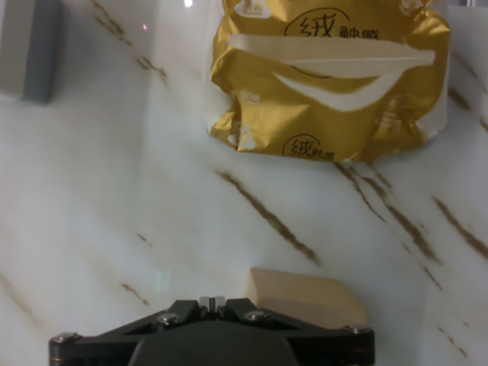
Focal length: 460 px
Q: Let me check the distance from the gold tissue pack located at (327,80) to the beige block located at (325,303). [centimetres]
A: 11.7 cm.
